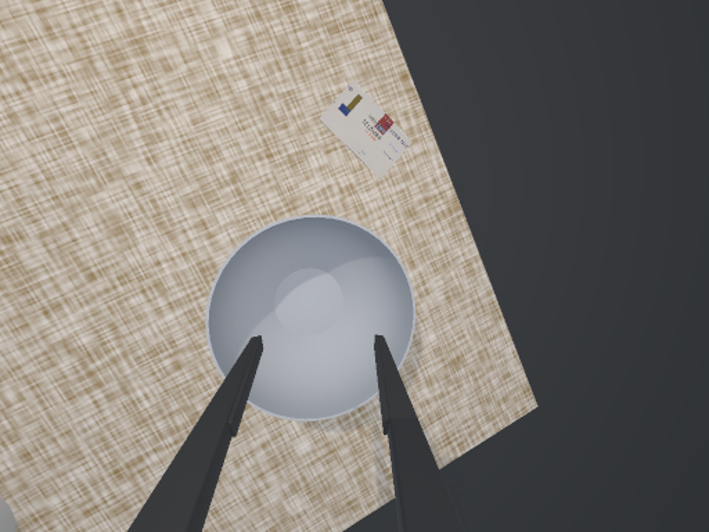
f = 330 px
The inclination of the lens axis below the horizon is 77°.
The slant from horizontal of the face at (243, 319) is 50°.
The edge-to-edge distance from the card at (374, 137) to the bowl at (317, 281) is 8 cm.
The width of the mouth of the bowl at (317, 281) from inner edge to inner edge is 16 cm.
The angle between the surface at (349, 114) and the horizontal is 0°.
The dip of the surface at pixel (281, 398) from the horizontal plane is 77°.
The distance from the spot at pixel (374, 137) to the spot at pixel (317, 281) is 16 cm.
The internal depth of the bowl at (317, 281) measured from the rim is 8 cm.
